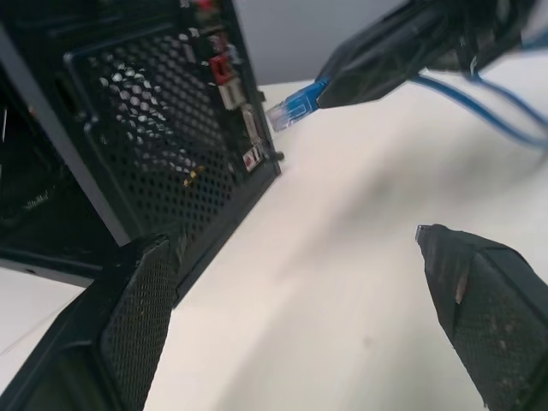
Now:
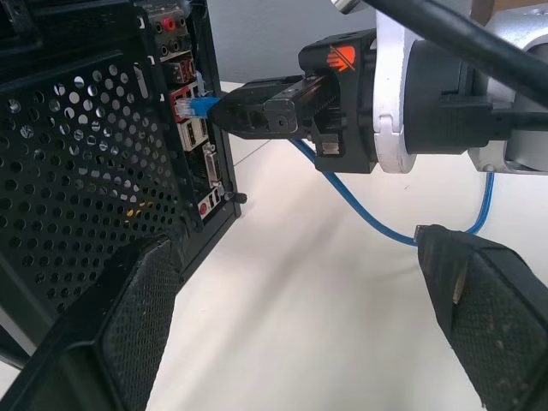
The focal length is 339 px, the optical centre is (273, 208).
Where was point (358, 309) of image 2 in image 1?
[392, 221]
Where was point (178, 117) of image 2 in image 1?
[219, 80]
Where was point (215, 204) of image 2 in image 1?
[257, 159]
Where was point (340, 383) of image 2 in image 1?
[380, 271]
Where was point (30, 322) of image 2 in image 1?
[126, 226]
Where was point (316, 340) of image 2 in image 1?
[356, 246]
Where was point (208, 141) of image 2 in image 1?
[245, 102]
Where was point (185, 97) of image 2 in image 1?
[223, 63]
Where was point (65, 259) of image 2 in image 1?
[146, 182]
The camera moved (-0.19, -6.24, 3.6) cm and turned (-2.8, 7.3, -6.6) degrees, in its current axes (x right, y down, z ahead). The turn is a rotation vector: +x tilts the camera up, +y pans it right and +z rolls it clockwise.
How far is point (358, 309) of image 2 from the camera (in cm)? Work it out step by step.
Same point in image 1: (392, 221)
Lens distortion: small
Corrected for the turn = (392, 221) rotated by (2.8, -7.3, 6.6) degrees = (344, 215)
Shift in y = 215 - 309 = -94 px
Pixels from centre = 215 - 208 = 7 px
Depth = (focal length * move down - pixels from centre * move ahead) / shift = (339 * (-6.24) - 7 * 3.6) / (-94) = (-2115.36 - 25.2) / (-94) = -2140.56 / (-94) = 22.8 cm
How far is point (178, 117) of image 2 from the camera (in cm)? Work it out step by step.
Same point in image 1: (219, 80)
Lens distortion: small
Corrected for the turn = (219, 80) rotated by (2.8, -7.3, 6.6) degrees = (189, 49)
Shift in y = 49 - 117 = -68 px
Pixels from centre = 49 - 208 = -159 px
Depth = (focal length * move down - pixels from centre * move ahead) / shift = (339 * (-6.24) - (-159) * 3.6) / (-68) = (-2115.36 - (-572.4)) / (-68) = -1542.96 / (-68) = 22.7 cm
